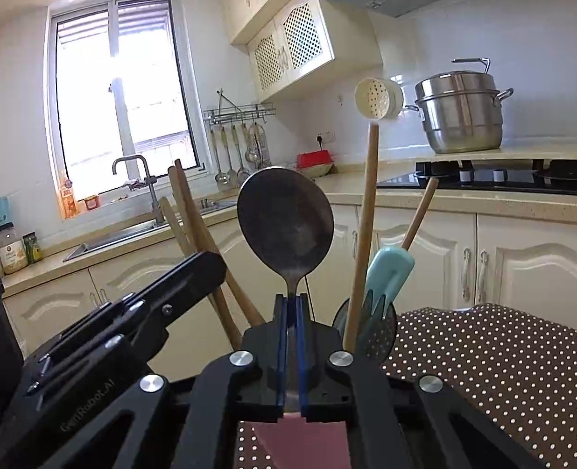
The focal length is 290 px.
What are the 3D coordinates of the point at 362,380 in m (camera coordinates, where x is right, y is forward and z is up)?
(0.020, 0.068, -0.039)

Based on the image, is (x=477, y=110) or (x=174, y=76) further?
(x=174, y=76)

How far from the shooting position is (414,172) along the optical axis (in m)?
0.98

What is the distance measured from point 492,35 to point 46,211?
2.19 metres

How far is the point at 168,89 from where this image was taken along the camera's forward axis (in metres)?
1.49

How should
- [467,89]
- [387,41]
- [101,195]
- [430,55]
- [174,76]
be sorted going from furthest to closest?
[174,76] → [101,195] → [387,41] → [430,55] → [467,89]

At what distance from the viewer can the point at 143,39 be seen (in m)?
1.34

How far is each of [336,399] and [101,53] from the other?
1993mm

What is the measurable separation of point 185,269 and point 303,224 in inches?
2.31

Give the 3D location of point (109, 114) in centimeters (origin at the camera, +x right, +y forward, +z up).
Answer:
(-103.9, 132.6, 68.9)

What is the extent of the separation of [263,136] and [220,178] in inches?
15.46

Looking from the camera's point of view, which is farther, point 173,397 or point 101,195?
point 101,195

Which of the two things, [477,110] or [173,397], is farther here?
[477,110]

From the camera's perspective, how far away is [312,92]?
1.61 meters

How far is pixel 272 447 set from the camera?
0.473ft

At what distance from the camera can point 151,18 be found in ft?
4.37

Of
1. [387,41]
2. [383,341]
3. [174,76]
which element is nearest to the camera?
[383,341]

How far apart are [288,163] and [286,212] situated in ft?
5.74

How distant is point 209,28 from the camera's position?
4.696ft

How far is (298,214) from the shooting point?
0.13 metres

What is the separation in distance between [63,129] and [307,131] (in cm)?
157.6

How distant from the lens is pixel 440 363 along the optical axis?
0.819 ft

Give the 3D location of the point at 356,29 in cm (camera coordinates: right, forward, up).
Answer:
(31.6, 106.7, 95.9)
